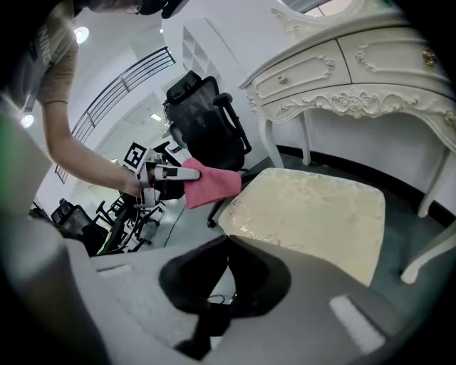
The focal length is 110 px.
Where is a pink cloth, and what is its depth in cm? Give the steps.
Location: (217, 184)
Opposite edges: (184, 184), (240, 176)
Span in pixels = √((240 − 184)² + (184 − 176)²) = 57 px
Physical span ≈ 14.7 cm
Depth = focal length × physical span / span in pixels = 110 × 14.7 / 57 = 28.4 cm
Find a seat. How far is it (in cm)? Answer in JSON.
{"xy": [195, 107], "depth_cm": 81.5}
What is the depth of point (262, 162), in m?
1.29
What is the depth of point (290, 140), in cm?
97.7
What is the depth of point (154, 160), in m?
0.22
